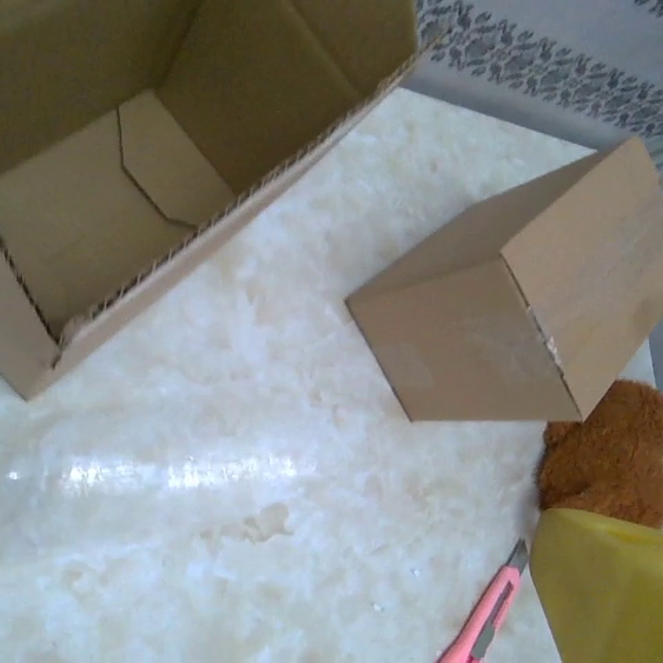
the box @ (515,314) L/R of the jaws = Right
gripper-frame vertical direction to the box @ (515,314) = Down
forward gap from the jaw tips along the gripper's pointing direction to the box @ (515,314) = 26.4 centimetres
